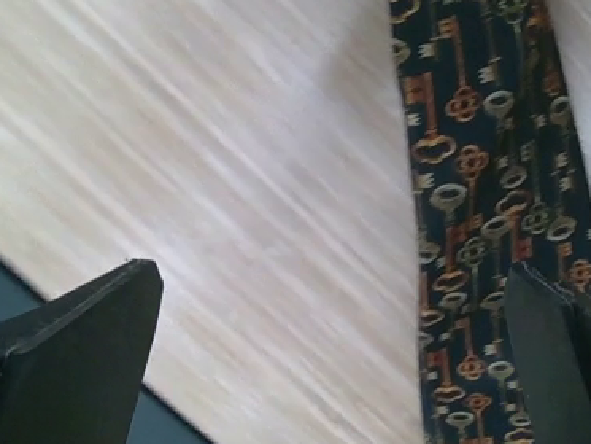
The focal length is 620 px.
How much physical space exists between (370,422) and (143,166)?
15.3cm

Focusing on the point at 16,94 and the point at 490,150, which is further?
the point at 16,94

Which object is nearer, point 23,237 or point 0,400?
point 0,400

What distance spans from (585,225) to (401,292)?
3.00 inches

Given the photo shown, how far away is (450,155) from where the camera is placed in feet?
0.71

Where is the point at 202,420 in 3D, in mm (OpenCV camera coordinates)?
(-46, 99, 316)

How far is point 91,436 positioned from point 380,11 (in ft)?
0.52

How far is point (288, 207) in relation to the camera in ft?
0.82

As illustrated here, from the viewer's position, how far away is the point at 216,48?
0.23m

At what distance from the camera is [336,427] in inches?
11.57

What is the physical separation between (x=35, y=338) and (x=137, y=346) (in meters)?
0.04

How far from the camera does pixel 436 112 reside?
0.21m

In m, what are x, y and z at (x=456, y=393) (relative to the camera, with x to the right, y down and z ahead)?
(0.068, 0.072, 0.259)

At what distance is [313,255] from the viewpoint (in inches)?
10.12

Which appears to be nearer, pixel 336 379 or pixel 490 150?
pixel 490 150

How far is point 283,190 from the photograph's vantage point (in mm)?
248

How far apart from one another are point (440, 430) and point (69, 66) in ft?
0.71

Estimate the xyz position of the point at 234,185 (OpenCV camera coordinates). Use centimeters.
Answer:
(-2.4, -1.5, 25.3)

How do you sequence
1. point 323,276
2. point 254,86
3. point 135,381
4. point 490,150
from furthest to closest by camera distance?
point 323,276, point 254,86, point 490,150, point 135,381

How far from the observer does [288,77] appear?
0.23m

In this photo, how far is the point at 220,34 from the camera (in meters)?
0.23

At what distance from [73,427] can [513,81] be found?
0.16m

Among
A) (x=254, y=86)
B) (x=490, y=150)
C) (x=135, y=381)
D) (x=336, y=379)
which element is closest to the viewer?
(x=135, y=381)
